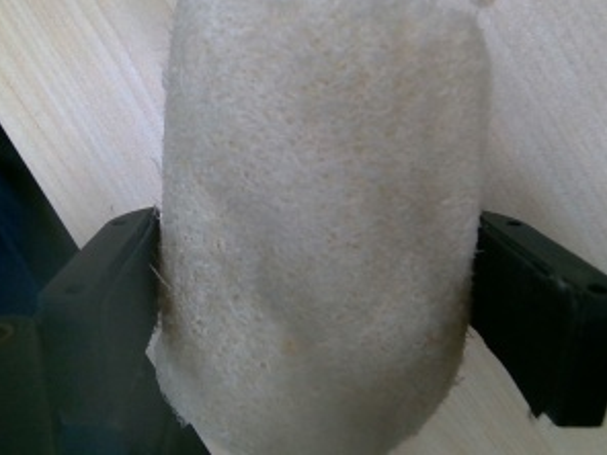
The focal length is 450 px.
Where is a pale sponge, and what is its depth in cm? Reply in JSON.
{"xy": [322, 210], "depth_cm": 6.9}
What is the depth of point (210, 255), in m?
0.075
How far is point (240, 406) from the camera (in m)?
0.078
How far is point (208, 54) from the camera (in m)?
0.068
